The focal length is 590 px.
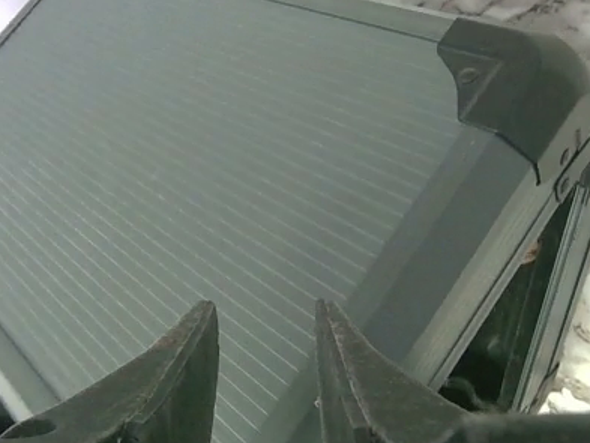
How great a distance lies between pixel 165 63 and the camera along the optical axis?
10.42 inches

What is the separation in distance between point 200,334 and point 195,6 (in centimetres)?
20.6

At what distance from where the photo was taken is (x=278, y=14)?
251 mm

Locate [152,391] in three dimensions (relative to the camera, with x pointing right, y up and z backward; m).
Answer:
(-0.021, -0.025, -0.085)

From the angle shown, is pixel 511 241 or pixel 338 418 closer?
pixel 338 418

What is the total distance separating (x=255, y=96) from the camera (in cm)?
23.2

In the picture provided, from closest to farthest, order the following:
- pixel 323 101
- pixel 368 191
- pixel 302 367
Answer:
pixel 302 367
pixel 368 191
pixel 323 101

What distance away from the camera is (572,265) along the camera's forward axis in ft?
0.895

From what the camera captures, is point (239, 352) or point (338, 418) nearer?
point (338, 418)

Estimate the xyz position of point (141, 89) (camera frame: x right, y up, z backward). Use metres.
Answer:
(-0.068, 0.059, -0.263)

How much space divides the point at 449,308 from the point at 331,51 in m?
0.112

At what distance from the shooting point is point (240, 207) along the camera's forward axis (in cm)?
21.1

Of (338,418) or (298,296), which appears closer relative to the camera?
(338,418)

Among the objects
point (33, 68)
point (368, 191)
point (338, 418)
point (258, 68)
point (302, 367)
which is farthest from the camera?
point (33, 68)

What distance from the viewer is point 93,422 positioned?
0.235ft

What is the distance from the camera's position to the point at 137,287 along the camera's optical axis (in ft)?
0.691

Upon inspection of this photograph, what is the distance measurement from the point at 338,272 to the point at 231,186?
57mm

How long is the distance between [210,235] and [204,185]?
2.2cm

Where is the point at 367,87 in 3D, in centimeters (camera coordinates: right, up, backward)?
(2.6, 4.8, -21.2)

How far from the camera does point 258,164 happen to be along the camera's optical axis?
0.709 ft

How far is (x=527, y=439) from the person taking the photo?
1.28 inches

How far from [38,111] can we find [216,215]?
0.131 metres
